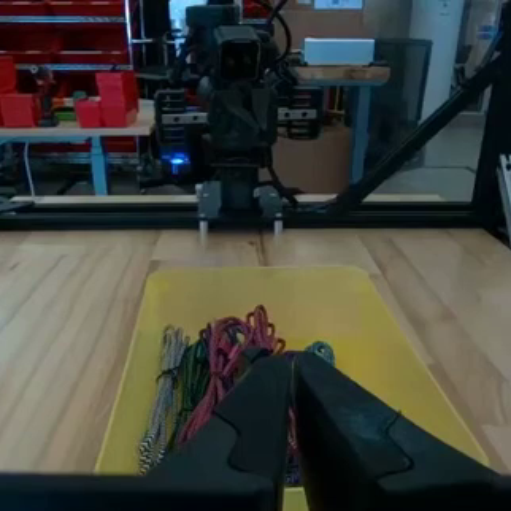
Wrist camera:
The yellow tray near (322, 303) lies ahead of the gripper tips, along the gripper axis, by 332mm.
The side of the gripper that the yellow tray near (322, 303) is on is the right.
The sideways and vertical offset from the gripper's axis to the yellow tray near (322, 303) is 53mm right and 112mm down.
